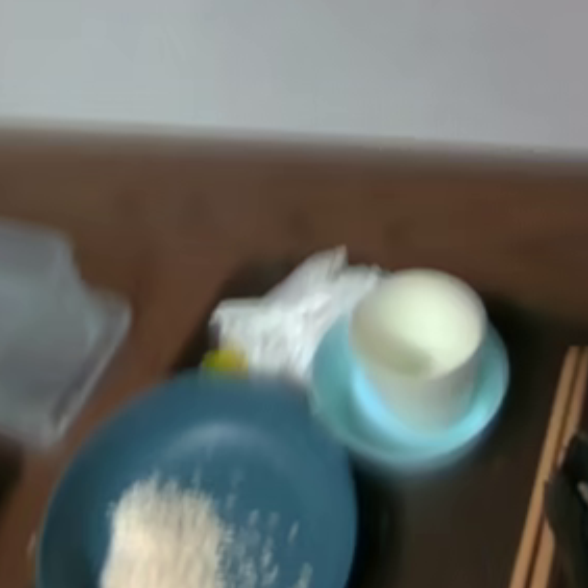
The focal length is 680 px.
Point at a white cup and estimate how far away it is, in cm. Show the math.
Location: (420, 317)
Endpoints: (400, 421), (428, 272)
Size in pixels = sqrt((428 - 400)^2 + (421 - 272)^2) = 152 px
Real size ≈ 9.0 cm
Depth = focal length * real size / size in pixels = 680 * 9.0 / 152 = 40.3 cm
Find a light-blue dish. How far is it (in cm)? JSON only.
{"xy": [407, 455], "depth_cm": 39.3}
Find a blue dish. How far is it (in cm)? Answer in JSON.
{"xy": [222, 434], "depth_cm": 47.2}
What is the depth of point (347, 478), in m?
0.382
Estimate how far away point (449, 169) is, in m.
0.587
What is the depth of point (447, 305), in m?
0.392
